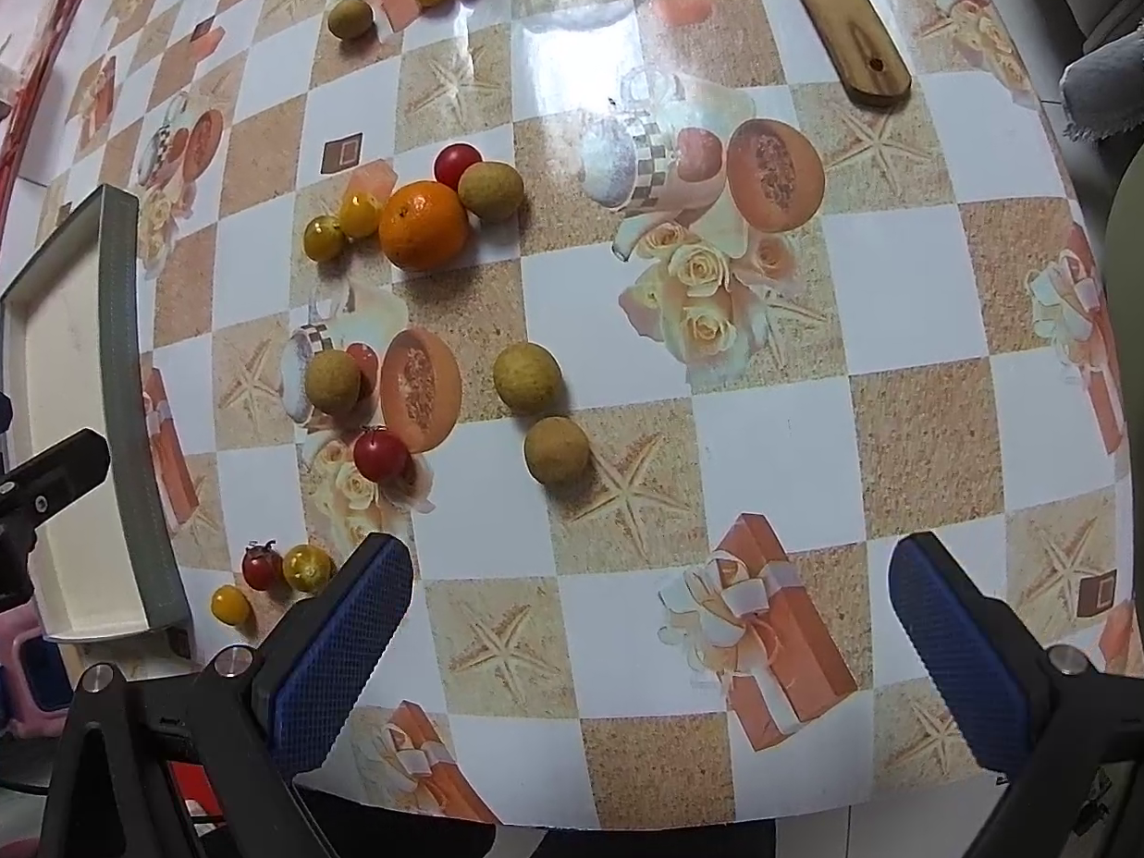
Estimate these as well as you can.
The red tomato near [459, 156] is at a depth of 22 centimetres.
